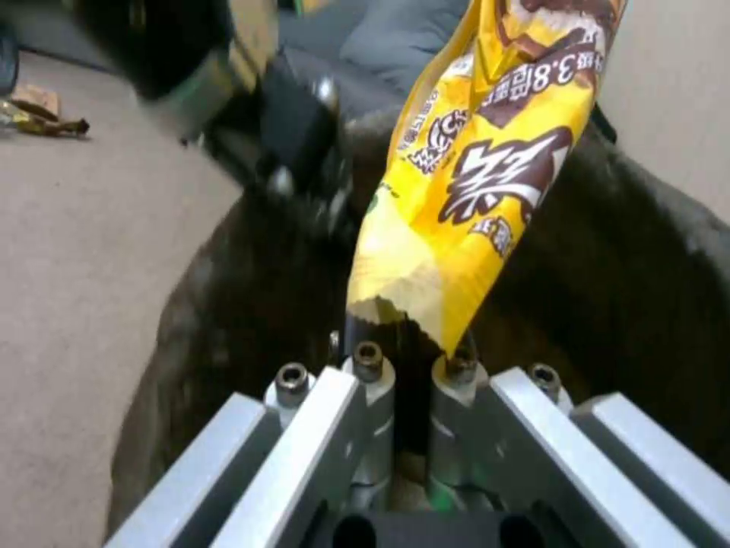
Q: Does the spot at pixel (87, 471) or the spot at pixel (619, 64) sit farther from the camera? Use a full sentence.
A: Out of the spot at pixel (87, 471) and the spot at pixel (619, 64), the one further from the camera is the spot at pixel (619, 64).
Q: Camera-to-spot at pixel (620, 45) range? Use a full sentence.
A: The distance from the camera to the spot at pixel (620, 45) comes out to 1002 mm.
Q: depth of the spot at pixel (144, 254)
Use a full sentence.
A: The camera sees the spot at pixel (144, 254) at a depth of 639 mm.
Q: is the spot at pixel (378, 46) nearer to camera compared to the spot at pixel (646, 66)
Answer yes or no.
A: no
